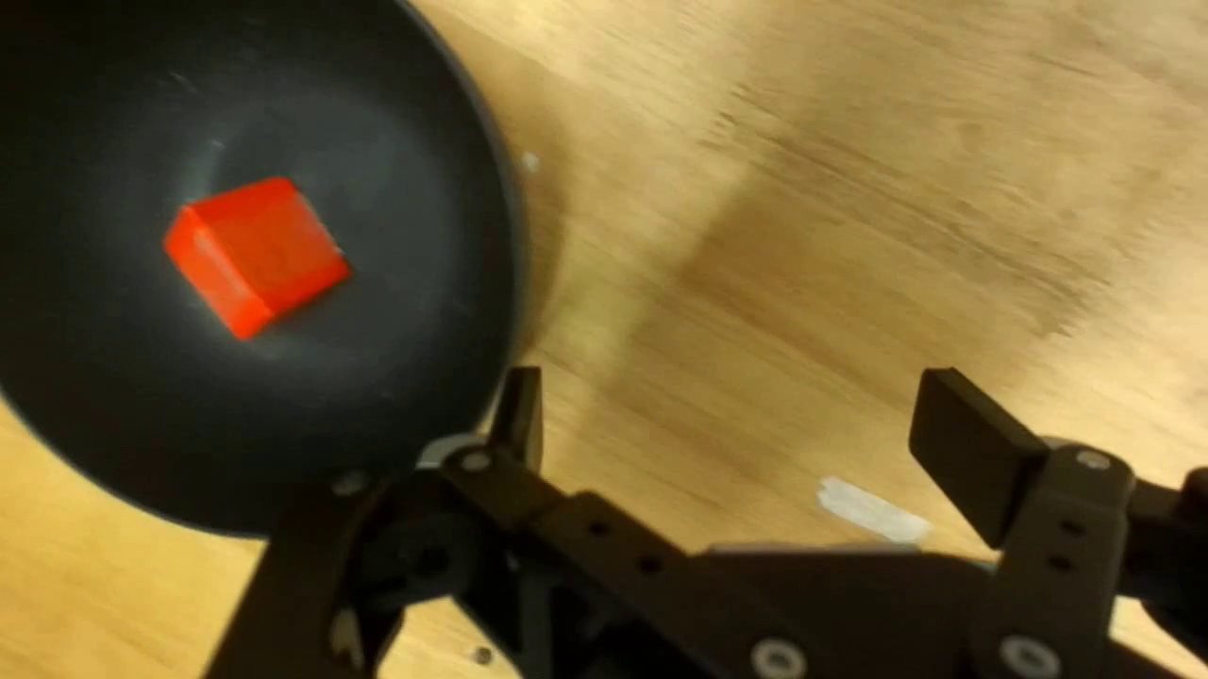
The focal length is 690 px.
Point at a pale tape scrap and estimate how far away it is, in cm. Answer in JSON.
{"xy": [873, 510], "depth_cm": 25.0}
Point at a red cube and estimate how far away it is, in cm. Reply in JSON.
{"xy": [260, 249], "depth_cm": 22.0}
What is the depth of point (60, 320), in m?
0.222
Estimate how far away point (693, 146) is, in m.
0.223
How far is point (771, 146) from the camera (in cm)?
22.0
